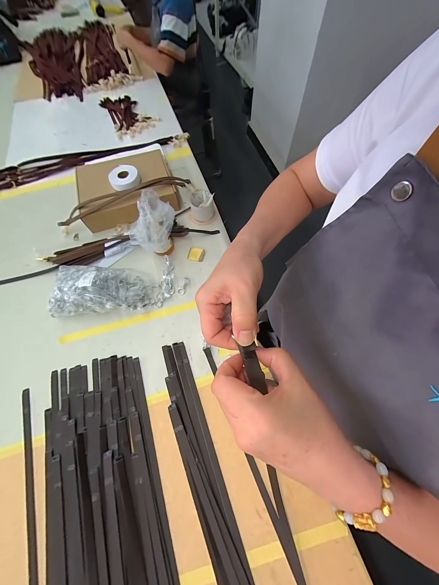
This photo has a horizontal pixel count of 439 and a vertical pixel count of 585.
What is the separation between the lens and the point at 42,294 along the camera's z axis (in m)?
0.680

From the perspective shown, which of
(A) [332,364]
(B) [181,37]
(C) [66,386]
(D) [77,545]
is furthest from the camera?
(B) [181,37]

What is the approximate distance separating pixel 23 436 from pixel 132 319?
36.4 cm

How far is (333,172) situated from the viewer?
27.5cm

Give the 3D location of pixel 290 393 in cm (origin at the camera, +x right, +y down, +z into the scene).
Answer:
(6.0, 8.5, 18.3)

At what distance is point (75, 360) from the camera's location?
0.601 m

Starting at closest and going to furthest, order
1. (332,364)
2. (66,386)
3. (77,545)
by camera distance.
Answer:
(332,364)
(77,545)
(66,386)

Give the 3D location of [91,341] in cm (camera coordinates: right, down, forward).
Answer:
(-36.4, 13.8, 62.4)

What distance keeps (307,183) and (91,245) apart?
678mm

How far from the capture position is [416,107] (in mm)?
177

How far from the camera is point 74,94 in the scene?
1.174 metres

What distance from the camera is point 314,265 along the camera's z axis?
25.4 centimetres

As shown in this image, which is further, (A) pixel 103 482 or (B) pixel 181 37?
(B) pixel 181 37

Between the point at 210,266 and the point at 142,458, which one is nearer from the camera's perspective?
the point at 142,458

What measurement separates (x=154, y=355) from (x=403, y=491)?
21.03 inches

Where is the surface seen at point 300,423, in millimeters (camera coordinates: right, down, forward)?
(62, 101, 169)

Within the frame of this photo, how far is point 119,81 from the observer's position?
120.9 cm

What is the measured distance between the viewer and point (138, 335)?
625 millimetres

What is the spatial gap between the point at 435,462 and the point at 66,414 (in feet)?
2.224

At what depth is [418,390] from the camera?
0.168 meters

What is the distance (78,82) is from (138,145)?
70.0 cm

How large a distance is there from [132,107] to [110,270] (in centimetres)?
102.8

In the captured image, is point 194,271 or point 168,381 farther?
point 194,271
